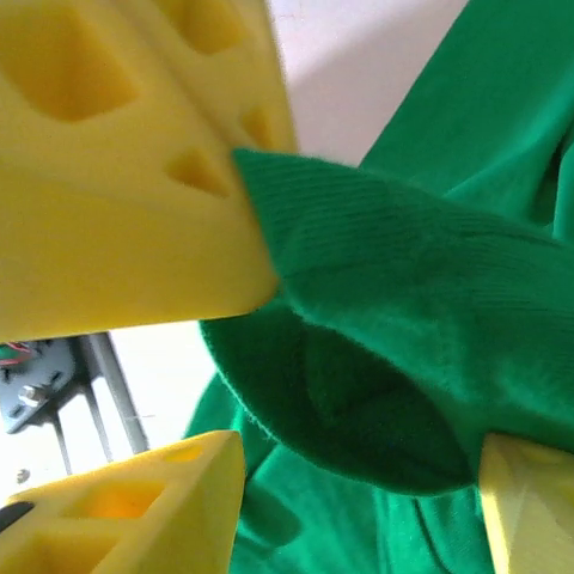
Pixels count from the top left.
- In the gripper frame, how far must I translate up or down so I'm aligned with the green cloth at pixel [520, 269] (cm)?
- For the arm to point straight at the green cloth at pixel [520, 269], its up/down shift in the gripper's own frame is 4.4 centimeters up.
- how much to nudge the hand left or right for the green cloth at pixel [520, 269]
Use cm.
- Seen from the wrist camera, the green cloth at pixel [520, 269] is offset from the fingertips by 2.3 centimeters to the right.
